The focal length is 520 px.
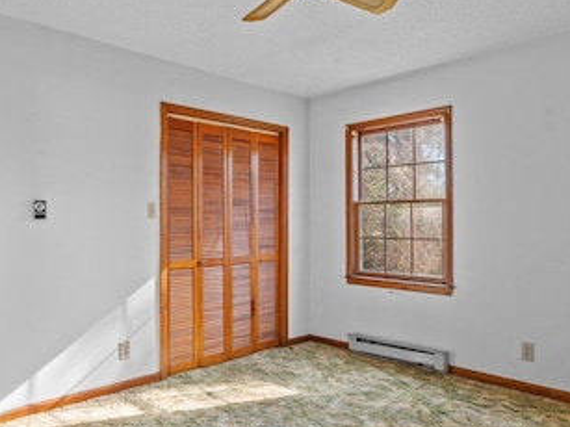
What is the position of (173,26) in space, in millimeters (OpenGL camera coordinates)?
(-719, 1207, -3401)

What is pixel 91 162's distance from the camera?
3.65m

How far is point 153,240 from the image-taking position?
3997 mm

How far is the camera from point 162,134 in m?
4.06

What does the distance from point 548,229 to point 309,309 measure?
245 cm

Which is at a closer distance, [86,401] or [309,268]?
[86,401]

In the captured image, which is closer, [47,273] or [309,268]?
[47,273]

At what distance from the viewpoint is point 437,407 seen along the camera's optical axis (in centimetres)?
335

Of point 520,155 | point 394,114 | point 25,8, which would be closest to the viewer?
point 25,8

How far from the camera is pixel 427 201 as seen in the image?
14.1 feet

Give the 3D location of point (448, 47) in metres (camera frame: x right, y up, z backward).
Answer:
(1.19, 1.20, -3.77)

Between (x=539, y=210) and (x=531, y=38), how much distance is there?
3.93 ft

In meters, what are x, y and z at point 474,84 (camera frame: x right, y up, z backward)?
(1.46, 0.99, -3.99)

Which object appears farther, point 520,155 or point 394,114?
point 394,114

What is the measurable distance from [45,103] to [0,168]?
0.52m

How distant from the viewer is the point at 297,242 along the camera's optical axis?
5170mm

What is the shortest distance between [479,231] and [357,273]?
4.24 ft

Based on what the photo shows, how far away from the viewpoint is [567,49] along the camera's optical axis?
3495mm

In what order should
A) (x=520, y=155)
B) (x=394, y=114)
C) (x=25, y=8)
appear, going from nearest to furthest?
(x=25, y=8)
(x=520, y=155)
(x=394, y=114)

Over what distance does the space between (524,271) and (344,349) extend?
1.84 metres

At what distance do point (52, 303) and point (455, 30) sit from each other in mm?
3216

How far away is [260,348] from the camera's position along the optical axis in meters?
4.83

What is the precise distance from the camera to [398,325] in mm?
4482
